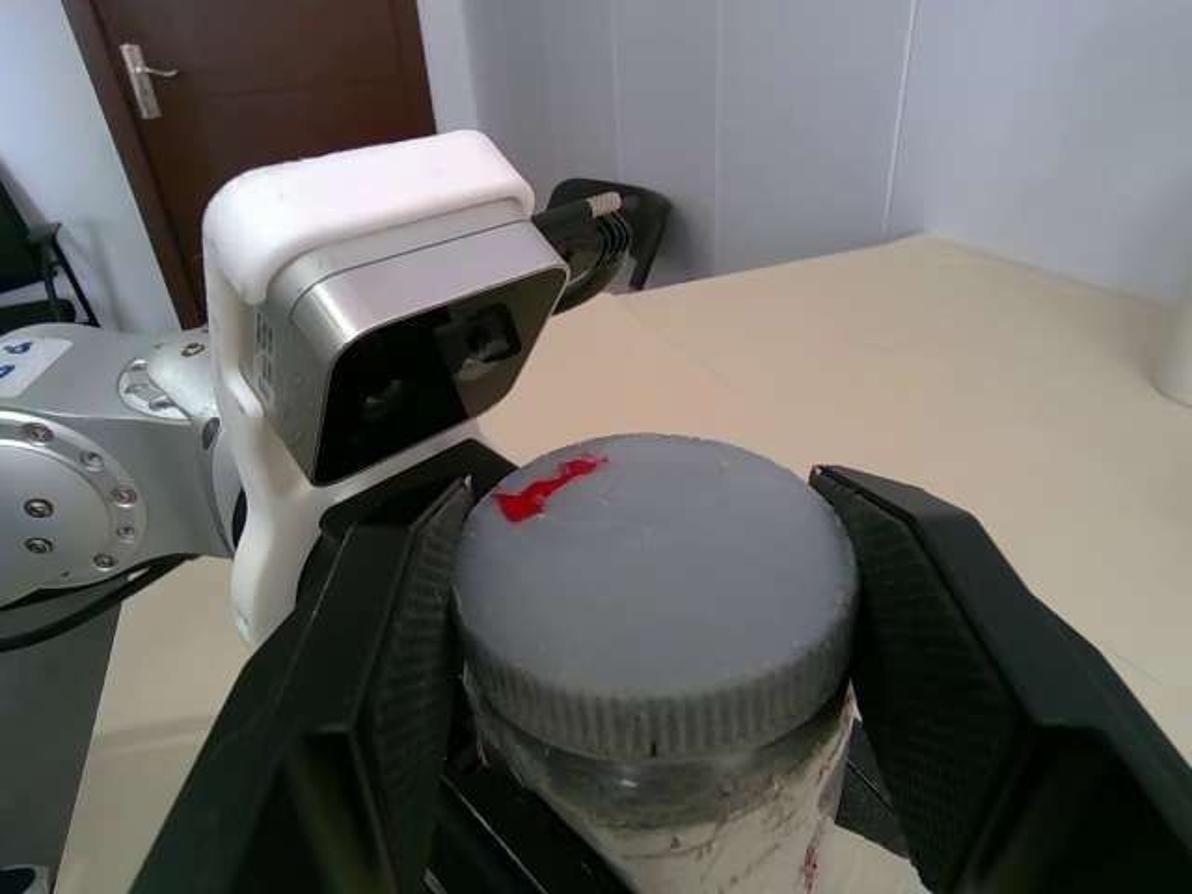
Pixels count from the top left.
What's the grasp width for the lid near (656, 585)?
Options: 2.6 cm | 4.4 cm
4.4 cm
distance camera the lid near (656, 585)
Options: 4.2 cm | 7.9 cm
7.9 cm
